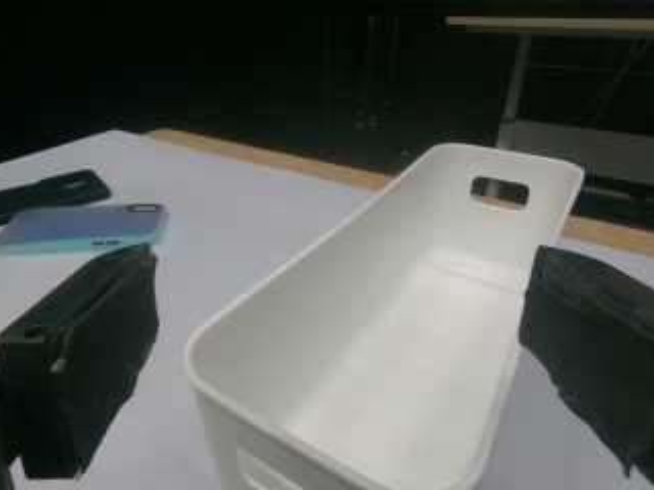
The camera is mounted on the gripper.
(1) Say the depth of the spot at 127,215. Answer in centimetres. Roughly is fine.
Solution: 42 centimetres
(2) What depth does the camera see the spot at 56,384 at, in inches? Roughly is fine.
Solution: 2 inches
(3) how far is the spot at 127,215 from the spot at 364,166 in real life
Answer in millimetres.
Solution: 1680 millimetres
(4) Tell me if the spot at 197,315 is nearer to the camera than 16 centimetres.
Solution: No
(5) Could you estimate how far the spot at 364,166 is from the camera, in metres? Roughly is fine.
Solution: 2.03 metres
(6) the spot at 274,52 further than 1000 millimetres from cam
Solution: Yes
